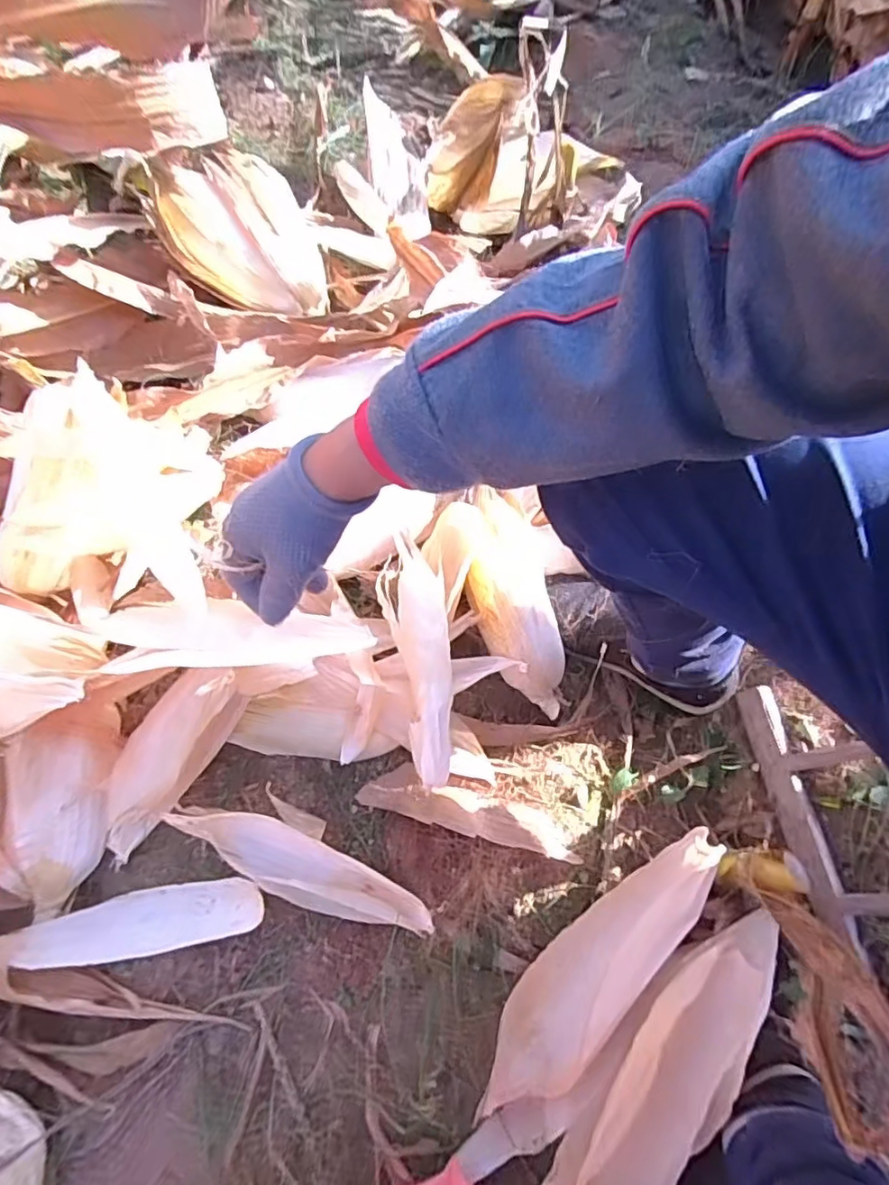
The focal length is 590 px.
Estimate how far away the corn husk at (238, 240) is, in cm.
74.5
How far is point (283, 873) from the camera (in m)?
0.501
